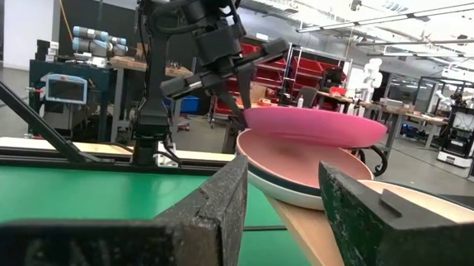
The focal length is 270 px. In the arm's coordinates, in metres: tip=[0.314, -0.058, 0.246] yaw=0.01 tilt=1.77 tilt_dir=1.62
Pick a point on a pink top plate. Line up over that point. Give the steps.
Pink top plate: at (315, 126)
Going straight down, the gripper lands: below the picture
Offset right in the picture ≈ 0.060 m
Offset up in the picture ≈ 0.187 m
Picture right, in the arm's axes = (cos(yaw), sin(yaw)) = (cos(0.01), sin(0.01)) = (1.000, 0.010)
Picture up, in the arm's axes = (-sin(yaw), cos(yaw)) = (-0.010, 1.000)
Move = offset right × picture right + offset up × picture up = 0.060 × (1.000, 0.010) + 0.187 × (-0.010, 1.000) = (0.058, 0.188) m
Target = tip + move = (0.314, -0.058) + (0.058, 0.188) = (0.372, 0.130) m
Distance to move = √(0.058² + 0.188²) = 0.197 m
Already lined up (within 0.02 m)? 0.197 ≥ 0.02, so no
